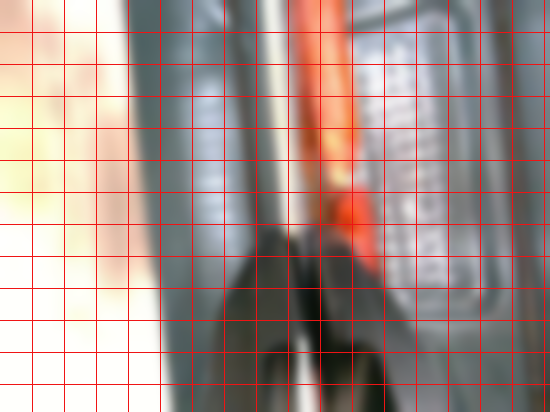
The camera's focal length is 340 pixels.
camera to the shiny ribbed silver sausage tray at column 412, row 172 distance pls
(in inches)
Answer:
12.8 in
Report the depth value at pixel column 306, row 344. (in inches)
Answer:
3.0 in
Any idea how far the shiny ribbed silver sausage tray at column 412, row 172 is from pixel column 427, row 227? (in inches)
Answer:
2.3 in
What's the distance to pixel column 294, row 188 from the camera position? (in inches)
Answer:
3.3 in
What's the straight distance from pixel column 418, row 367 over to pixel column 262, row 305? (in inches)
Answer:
1.1 in
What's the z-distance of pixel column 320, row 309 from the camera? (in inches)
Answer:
2.7 in
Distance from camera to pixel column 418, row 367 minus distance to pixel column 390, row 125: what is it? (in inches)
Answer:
-11.0 in
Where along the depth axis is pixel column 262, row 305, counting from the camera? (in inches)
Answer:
2.5 in
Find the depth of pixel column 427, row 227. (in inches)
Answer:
12.0 in
